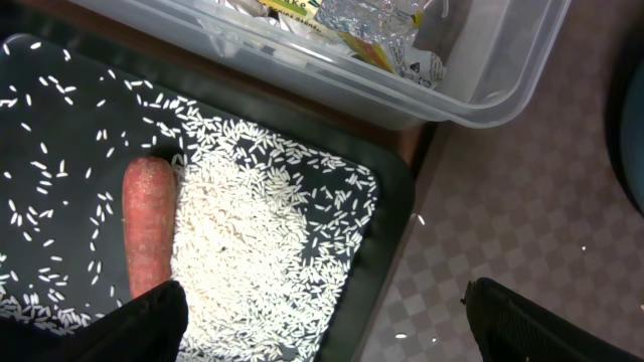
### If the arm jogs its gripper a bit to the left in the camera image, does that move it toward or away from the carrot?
toward

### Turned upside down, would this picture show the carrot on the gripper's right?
yes

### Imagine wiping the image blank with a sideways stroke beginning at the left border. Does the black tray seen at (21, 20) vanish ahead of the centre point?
yes

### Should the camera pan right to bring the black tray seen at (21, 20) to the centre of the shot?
no

